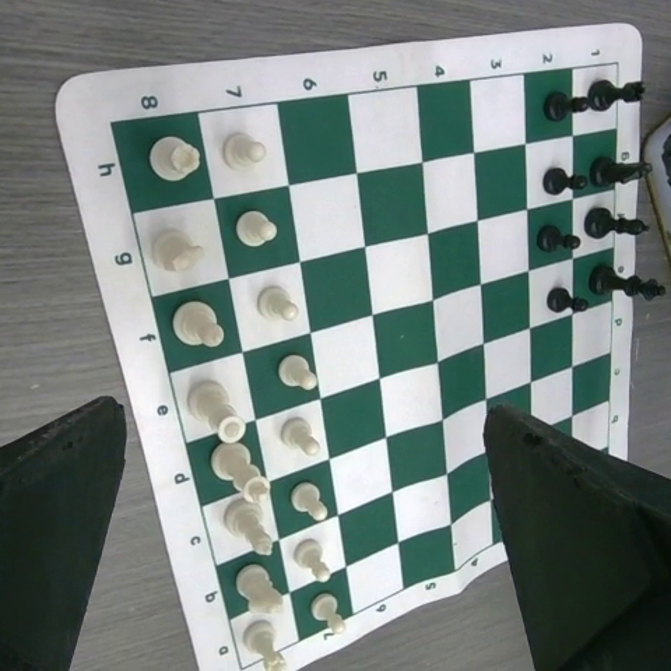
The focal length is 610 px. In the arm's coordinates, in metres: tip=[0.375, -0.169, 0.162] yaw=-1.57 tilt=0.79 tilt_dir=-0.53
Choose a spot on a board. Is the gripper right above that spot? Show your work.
Board: pixel (414, 143)
Going straight down, the gripper lands at: (167, 319)
Offset right in the image ≈ 0.128 m
Offset up in the image ≈ 0.081 m
Image right, in the arm's axes = (cos(yaw), sin(yaw)) = (cos(-1.57), sin(-1.57)) = (0.001, -1.000)
Image up, in the arm's axes = (-sin(yaw), cos(yaw)) = (1.000, 0.001)
Move = offset right * image right + offset up * image up = 0.128 * (0.001, -1.000) + 0.081 * (1.000, 0.001) = (0.081, -0.128) m
Goal = tip + move = (0.375, -0.169) + (0.081, -0.128) = (0.456, -0.297) m
Length of the move = sqrt(0.081^2 + (-0.128)^2) = 0.151 m
Lined up (within 0.02 m)? 0.151 >= 0.02, so no
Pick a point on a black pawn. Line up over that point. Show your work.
Black pawn: pixel (558, 181)
Going straight down, the gripper lands at: (167, 319)
Offset right in the image ≈ 0.228 m
Offset up in the image ≈ 0.064 m
Image right, in the arm's axes = (cos(yaw), sin(yaw)) = (cos(-1.57), sin(-1.57)) = (0.001, -1.000)
Image up, in the arm's axes = (-sin(yaw), cos(yaw)) = (1.000, 0.001)
Move = offset right * image right + offset up * image up = 0.228 * (0.001, -1.000) + 0.064 * (1.000, 0.001) = (0.064, -0.228) m
Goal = tip + move = (0.375, -0.169) + (0.064, -0.228) = (0.439, -0.397) m
Length of the move = sqrt(0.064^2 + (-0.228)^2) = 0.237 m
Lined up to begin with (within 0.02 m)? 0.237 >= 0.02, so no
